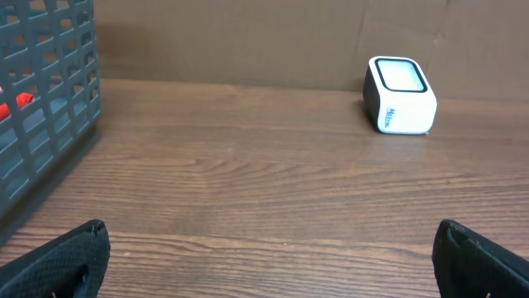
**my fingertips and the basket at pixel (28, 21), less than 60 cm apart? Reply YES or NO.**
YES

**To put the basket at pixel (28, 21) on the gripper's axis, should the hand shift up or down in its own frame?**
up

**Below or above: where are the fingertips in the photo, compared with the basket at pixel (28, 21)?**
below

